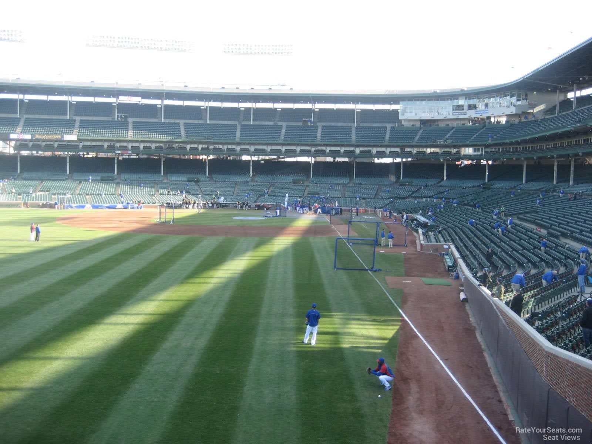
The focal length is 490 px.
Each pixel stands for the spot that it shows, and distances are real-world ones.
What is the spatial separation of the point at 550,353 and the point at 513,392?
263 centimetres

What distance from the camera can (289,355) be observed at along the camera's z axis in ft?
43.9

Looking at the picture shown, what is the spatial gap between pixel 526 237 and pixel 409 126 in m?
49.4

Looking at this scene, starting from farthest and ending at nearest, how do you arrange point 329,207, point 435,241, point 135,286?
point 329,207
point 435,241
point 135,286

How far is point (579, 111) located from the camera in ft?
159

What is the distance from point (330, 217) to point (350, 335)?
33.6 m

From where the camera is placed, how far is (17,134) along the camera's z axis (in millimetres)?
66875

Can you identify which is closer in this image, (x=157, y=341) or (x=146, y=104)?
(x=157, y=341)

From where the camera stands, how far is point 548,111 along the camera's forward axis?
199ft

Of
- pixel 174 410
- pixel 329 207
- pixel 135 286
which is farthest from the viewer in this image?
pixel 329 207

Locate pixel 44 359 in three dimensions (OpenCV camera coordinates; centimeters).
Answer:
(-639, 348, 1246)

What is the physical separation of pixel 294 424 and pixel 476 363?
6.12 m

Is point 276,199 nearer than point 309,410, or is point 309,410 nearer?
point 309,410

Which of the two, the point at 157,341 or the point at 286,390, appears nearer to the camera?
the point at 286,390

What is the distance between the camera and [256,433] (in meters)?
9.53

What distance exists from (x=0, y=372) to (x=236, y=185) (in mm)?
60532

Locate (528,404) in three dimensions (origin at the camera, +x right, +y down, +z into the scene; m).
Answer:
(4.72, 3.71, 9.95)

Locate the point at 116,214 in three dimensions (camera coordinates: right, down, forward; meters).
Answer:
(-19.00, -0.76, 52.03)

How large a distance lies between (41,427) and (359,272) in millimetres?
17211

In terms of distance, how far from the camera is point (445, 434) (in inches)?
388

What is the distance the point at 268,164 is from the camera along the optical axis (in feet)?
253

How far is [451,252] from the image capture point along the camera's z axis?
28.0 m

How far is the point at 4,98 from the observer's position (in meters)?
73.6
